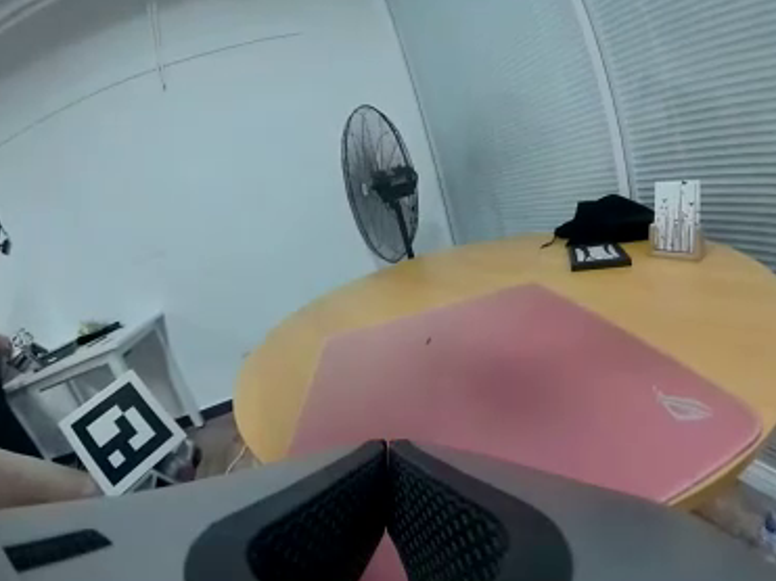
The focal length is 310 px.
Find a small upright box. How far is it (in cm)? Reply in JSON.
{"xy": [680, 218], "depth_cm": 44.5}
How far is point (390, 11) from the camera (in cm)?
142.6
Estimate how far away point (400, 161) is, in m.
1.468
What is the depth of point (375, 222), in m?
1.549
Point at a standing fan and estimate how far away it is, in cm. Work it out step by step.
Position in the image: (385, 195)
Edges: (345, 192), (416, 174)
Apparent size = √((416 - 345)² + (192 - 174)²) = 73 px
True size ≈ 35.9 cm
Distance = focal length × true size / apparent size = 310 × 35.9 / 73 = 152.5 cm
